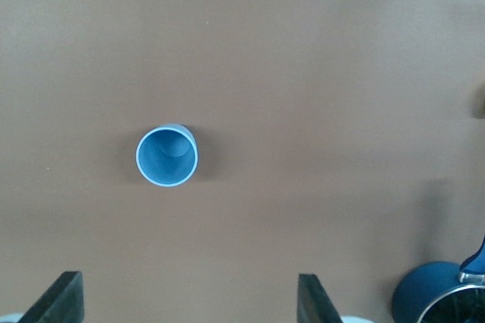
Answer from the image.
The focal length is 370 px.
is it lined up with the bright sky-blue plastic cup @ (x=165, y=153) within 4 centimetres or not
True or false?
False.
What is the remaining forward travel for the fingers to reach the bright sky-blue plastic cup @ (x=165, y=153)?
16.0 inches.
